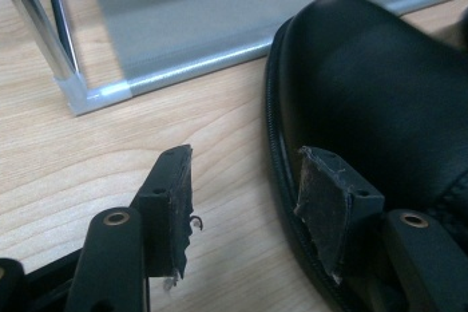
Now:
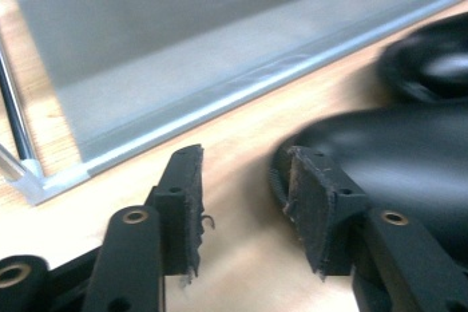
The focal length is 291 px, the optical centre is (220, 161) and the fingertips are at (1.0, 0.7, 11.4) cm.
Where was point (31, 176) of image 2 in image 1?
[78, 81]
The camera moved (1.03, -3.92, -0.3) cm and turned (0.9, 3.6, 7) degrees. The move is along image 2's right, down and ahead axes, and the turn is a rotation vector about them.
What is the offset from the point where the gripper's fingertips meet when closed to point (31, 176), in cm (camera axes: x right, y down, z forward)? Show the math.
Match in image 1: (78, 81)
Lens distortion: small
With the camera's turn undone = (78, 81) rotated by (-0.9, -3.6, -7) degrees = (46, 103)
Shift in y = 103 - 176 = -73 px
Pixels from centre = 103 - 161 = -58 px
Depth = (focal length * move down - pixels from centre * move ahead) / shift = (291 * (-3.92) - (-58) * (-0.3)) / (-73) = (-1140.72 - 17.4) / (-73) = -1158.12 / (-73) = 15.9 cm
Right of the camera = (x - centre x) * depth / focal length = (31 - 220) * 15.9 / 291 = -10.3 cm
Down from the camera = (y - centre y) * depth / focal length = (176 - 161) * 15.9 / 291 = 0.8 cm
Offset = (right, down, depth) - fingertips = (-10.3, 0.8, 15.9) - (1.0, 0.7, 11.4) = (-11.3, 0.1, 4.5) cm
If I closed now, would that point be between the fingertips? no
